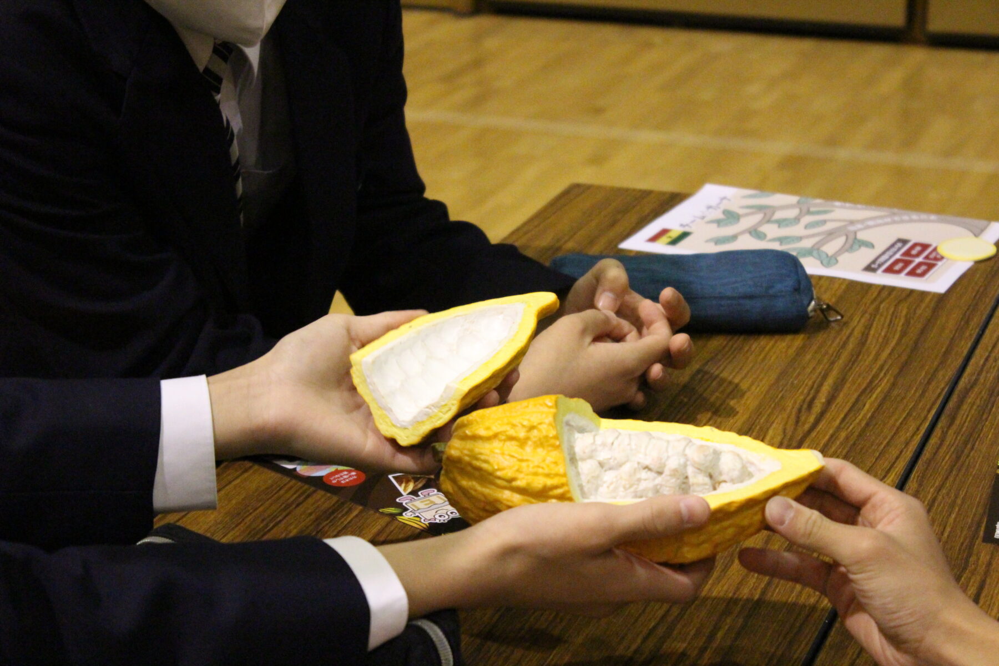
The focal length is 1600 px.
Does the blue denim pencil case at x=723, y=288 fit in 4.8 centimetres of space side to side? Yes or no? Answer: No
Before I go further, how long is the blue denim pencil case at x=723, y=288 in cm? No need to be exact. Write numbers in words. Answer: Twenty-three centimetres
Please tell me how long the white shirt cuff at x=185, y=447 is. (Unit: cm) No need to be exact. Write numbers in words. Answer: Eight centimetres
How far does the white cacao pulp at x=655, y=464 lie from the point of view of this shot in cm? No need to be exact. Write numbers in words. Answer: Ninety-one centimetres
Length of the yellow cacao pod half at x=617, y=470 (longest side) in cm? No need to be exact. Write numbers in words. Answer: Twenty-one centimetres
